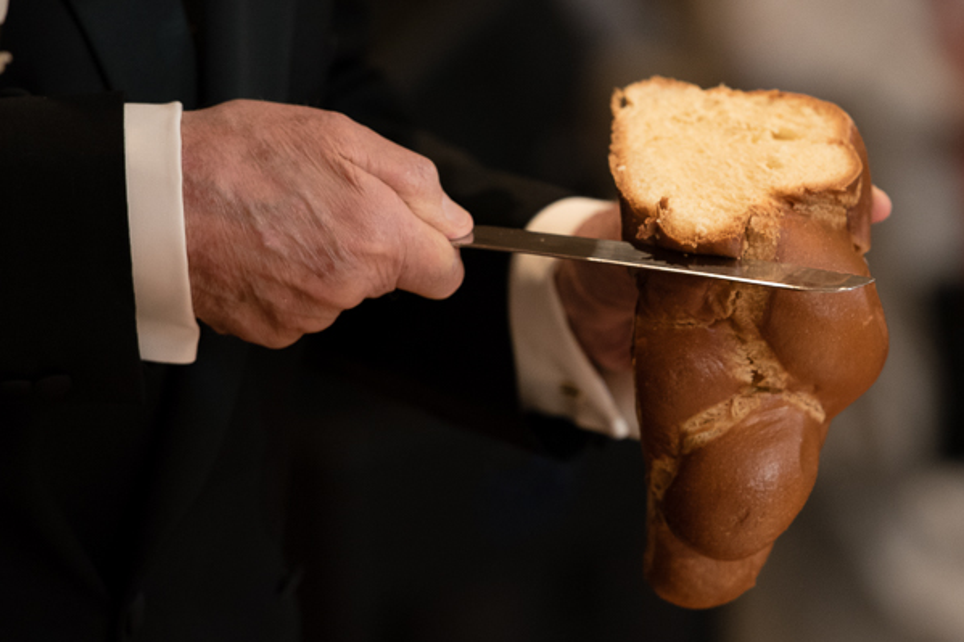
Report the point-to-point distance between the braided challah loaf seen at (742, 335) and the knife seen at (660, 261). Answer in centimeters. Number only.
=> 4.6
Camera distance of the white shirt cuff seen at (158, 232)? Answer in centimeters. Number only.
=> 56.9
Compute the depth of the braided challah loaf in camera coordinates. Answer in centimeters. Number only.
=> 63.6
